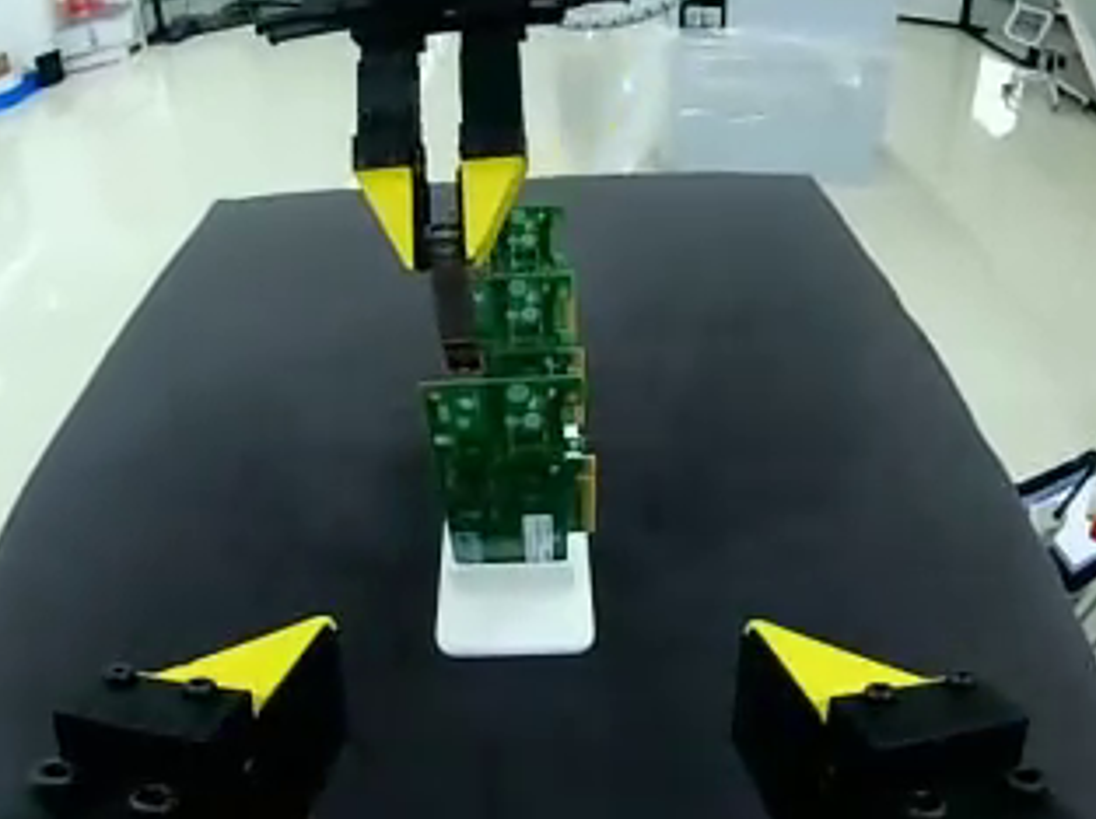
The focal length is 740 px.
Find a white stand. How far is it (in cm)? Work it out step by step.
Location: (495, 607)
Edge pixels: (439, 595), (590, 595)
Span in the image = 590 - 439 = 151 px
True span ≈ 7.9 cm
Distance = focal length · true span / span in the image = 740 · 7.9 / 151 = 38.7 cm
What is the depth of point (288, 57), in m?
4.234
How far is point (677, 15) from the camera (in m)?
2.150
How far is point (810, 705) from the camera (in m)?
0.081
